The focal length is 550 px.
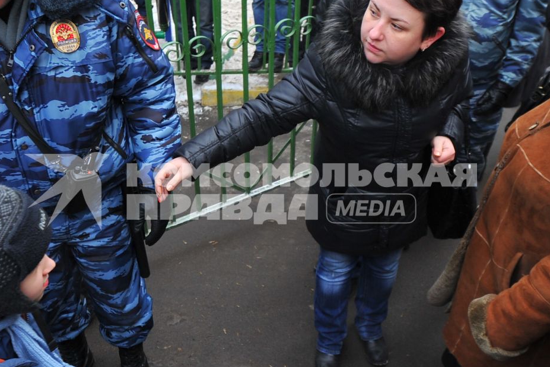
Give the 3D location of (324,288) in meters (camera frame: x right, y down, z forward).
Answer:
(0.23, 0.50, 2.61)

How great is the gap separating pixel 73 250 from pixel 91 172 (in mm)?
349

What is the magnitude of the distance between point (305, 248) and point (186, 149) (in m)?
1.70

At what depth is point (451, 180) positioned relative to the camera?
2.42m

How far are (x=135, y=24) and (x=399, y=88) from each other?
0.98 metres

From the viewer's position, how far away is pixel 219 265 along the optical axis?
3.45m

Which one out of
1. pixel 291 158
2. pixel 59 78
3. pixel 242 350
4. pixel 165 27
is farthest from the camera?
pixel 165 27

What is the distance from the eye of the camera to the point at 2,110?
68.1 inches

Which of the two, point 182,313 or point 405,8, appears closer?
point 405,8

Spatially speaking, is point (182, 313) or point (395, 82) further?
point (182, 313)

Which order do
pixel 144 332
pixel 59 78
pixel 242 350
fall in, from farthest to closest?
pixel 242 350 → pixel 144 332 → pixel 59 78

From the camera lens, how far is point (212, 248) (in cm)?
358

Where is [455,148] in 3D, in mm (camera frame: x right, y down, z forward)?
(738, -143, 2292)

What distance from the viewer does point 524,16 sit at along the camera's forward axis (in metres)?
3.25

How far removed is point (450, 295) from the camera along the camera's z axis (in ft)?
7.77

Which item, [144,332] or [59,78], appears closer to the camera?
[59,78]

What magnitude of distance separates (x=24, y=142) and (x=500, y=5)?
2.66 meters

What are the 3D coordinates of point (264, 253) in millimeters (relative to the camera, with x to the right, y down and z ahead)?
(-72, 461, 3566)

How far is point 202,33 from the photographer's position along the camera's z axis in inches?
142

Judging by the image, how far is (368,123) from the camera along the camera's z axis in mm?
2116

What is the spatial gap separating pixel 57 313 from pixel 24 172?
2.26ft

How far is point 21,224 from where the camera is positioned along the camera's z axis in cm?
125

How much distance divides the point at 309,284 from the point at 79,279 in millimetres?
1491
